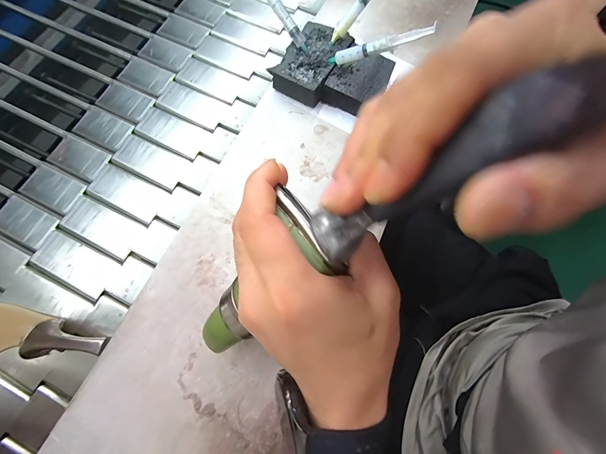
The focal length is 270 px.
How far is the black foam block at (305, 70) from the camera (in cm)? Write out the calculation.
Edges: (328, 26), (288, 96)
Real size ≈ 12.7 cm
Size in pixels = √((328 - 288)² + (96 - 26)²) = 81 px
Distance = focal length × real size / size in pixels = 270 × 12.7 / 81 = 42.3 cm
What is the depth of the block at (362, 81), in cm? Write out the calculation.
Edges: (378, 54), (353, 115)
Real size ≈ 10.1 cm
Size in pixels = √((378 - 353)² + (115 - 54)²) = 66 px
Distance = focal length × real size / size in pixels = 270 × 10.1 / 66 = 41.3 cm
